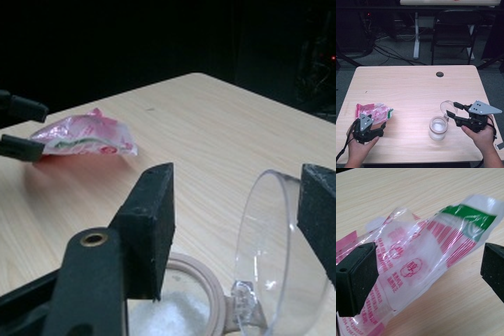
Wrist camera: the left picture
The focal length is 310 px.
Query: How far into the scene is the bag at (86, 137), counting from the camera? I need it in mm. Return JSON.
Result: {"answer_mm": 421}
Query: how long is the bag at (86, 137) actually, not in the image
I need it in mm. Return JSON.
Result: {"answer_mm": 128}
